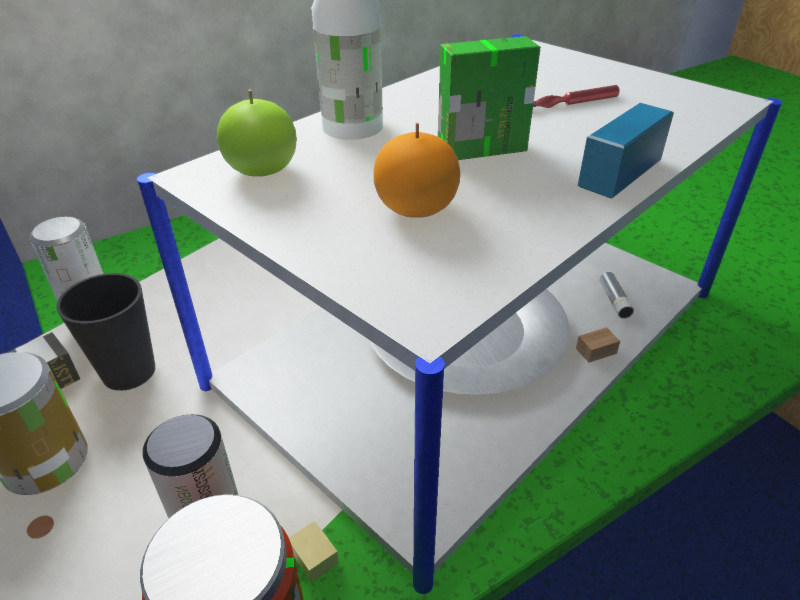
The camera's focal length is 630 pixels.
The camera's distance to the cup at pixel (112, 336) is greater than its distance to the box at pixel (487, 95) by 4 inches.
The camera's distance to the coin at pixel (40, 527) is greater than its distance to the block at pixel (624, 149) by 3 inches.
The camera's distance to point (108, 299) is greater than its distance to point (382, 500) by 5 inches.
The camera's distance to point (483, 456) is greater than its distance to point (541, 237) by 5 inches.
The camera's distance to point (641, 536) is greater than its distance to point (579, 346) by 29 inches.
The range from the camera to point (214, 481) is 17 inches.
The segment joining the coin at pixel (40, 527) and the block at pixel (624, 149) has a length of 22 inches.
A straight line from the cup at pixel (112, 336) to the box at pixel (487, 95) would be 16 inches long.
